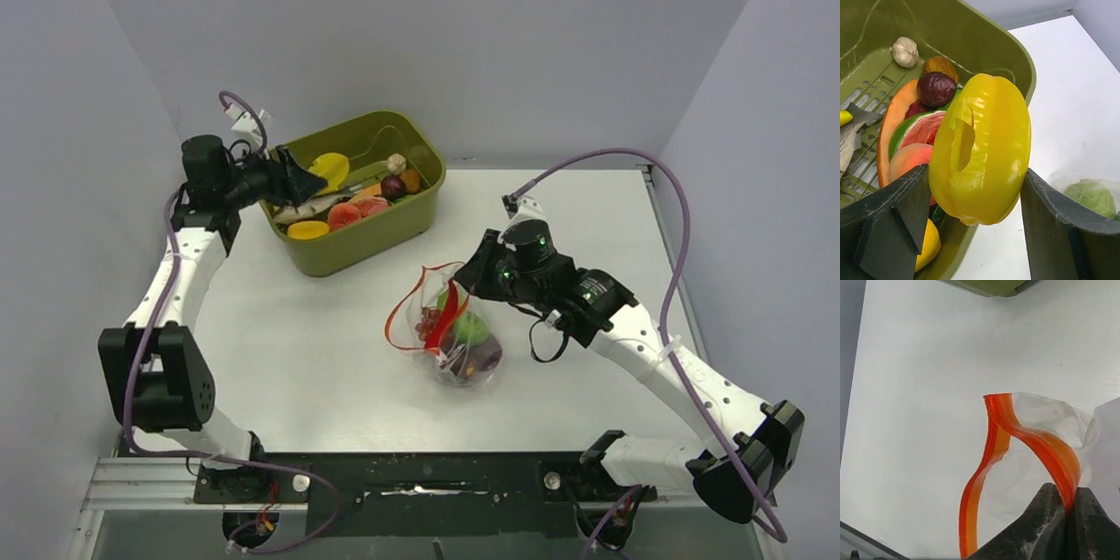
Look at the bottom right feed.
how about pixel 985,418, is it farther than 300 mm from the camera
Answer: yes
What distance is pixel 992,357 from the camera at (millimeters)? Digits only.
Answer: 515
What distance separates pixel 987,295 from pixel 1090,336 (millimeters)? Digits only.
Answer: 137
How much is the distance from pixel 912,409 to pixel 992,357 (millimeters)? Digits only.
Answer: 166
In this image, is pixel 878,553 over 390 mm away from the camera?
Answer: yes
